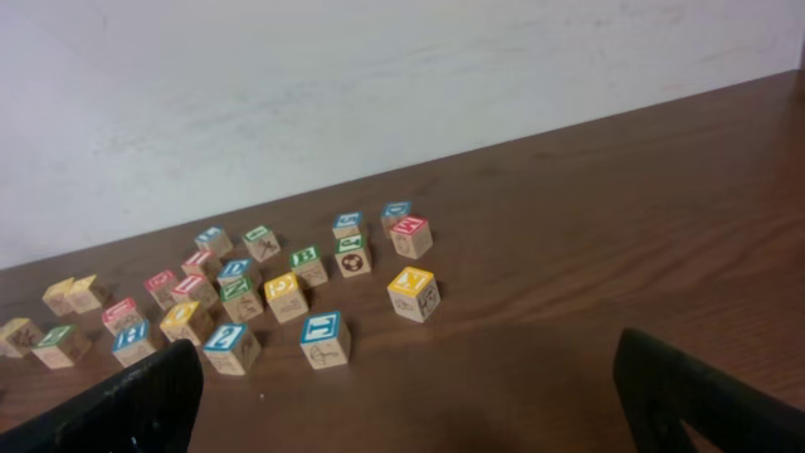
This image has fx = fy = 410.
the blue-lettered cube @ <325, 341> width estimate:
3.9cm
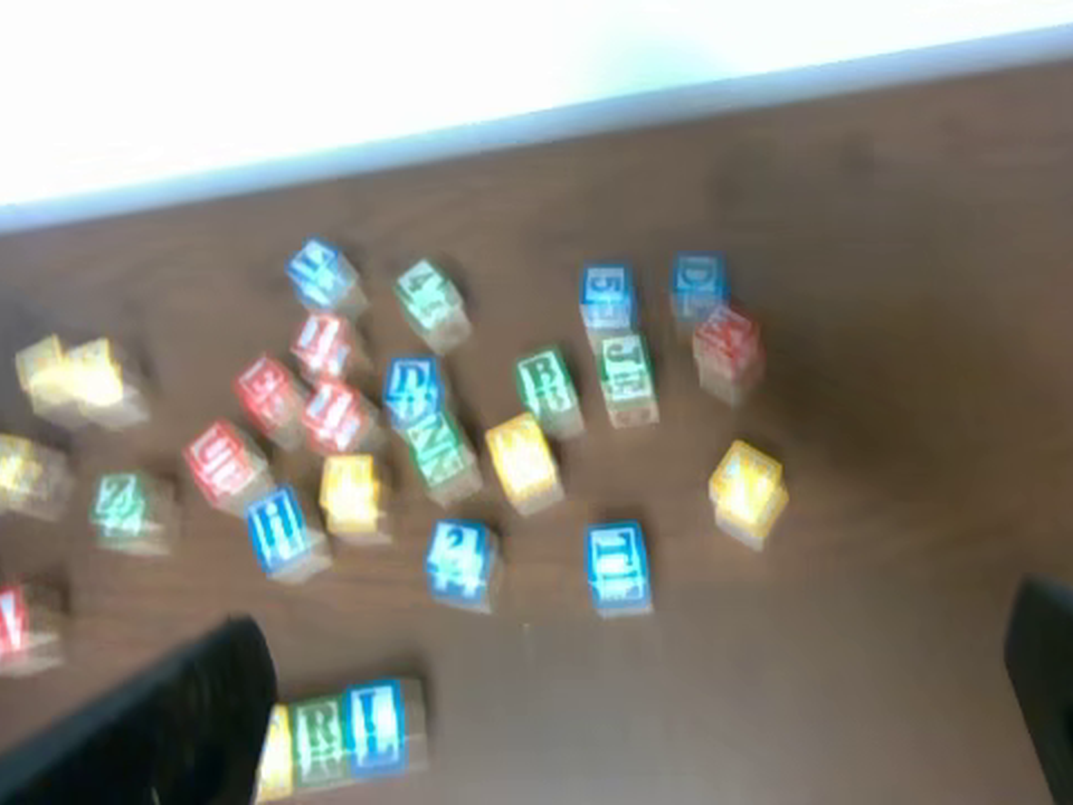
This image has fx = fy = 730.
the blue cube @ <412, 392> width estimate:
3.7cm
